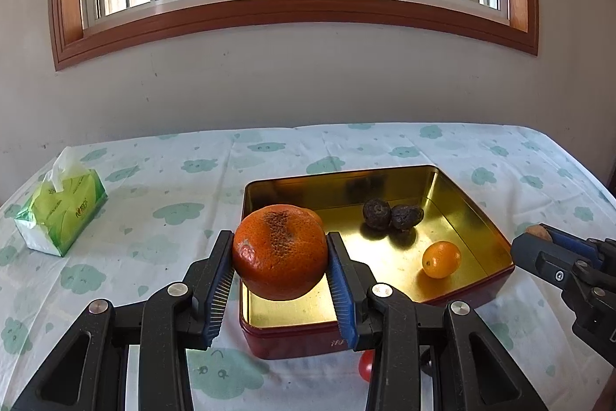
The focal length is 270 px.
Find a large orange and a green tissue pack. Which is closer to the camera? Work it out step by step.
Large orange: at (281, 256), depth ≈ 9.9 cm
Green tissue pack: at (70, 194), depth ≈ 28.6 cm
Comparison: 9.9 < 28.6
Closer: large orange
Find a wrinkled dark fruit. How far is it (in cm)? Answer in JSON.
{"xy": [376, 210], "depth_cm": 28.5}
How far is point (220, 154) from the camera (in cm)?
47.8
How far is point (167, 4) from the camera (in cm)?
63.0
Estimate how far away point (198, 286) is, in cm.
8.1
